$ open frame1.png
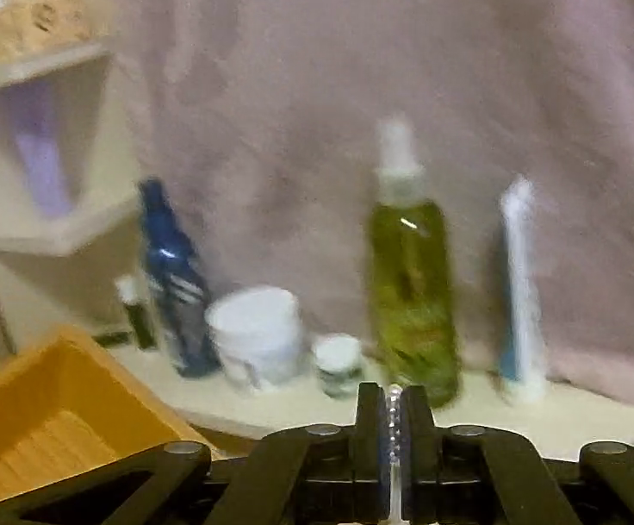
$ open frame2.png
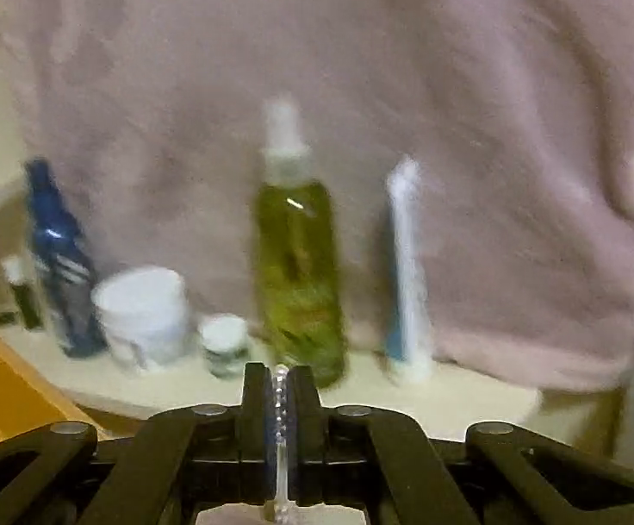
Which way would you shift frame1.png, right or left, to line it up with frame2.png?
Left
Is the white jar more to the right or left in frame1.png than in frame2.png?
Right
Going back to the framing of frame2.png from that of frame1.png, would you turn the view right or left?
Right
